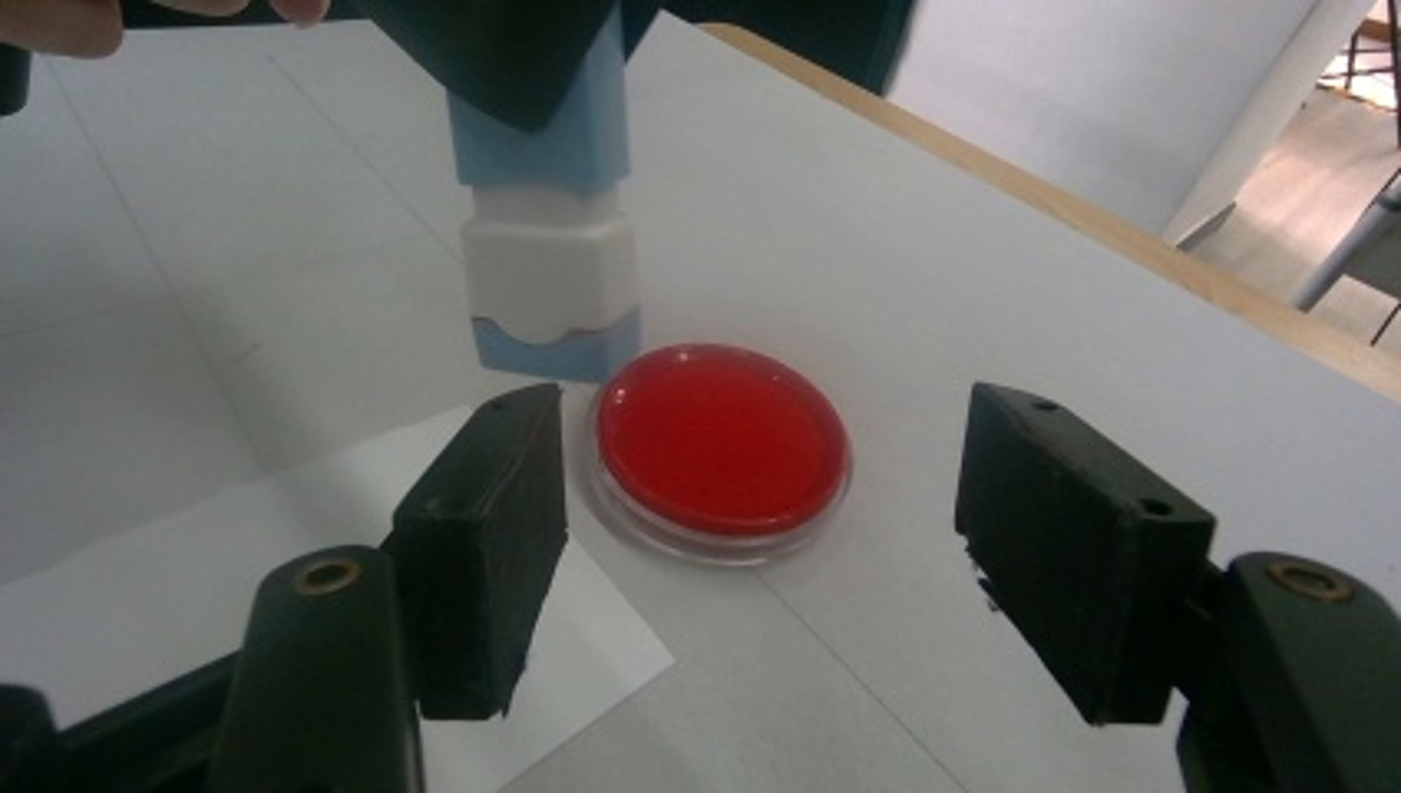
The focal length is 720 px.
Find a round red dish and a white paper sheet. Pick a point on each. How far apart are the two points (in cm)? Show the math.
Round red dish: at (718, 427), depth ≈ 21.6 cm
White paper sheet: at (113, 619), depth ≈ 16.0 cm
Difference in the image plane ≈ 14.3 cm
Depth difference = 21.6 - 16.0 = 5.6 cm
Distance = √(difference in the image plane² + depth difference²) = √(14.3² + 5.6²) = 15.4 cm
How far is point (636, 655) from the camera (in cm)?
17.2
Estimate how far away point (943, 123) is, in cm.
169.7
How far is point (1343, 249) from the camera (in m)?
1.308
